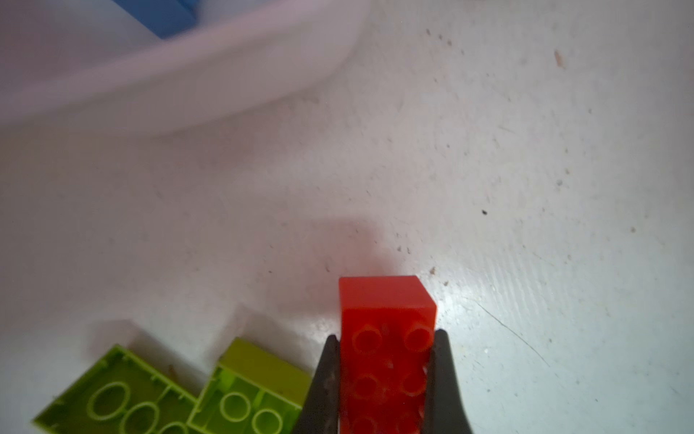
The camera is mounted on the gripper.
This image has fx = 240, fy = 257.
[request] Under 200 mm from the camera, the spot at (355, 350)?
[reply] yes
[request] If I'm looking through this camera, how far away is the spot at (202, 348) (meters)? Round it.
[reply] Depth: 0.13 m.
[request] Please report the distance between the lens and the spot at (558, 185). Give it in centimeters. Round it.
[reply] About 12 cm from the camera.
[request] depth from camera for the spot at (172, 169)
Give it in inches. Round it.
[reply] Somewhere near 5 in.
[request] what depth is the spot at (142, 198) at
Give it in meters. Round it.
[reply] About 0.12 m from the camera.
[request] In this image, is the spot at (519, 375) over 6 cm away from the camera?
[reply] yes
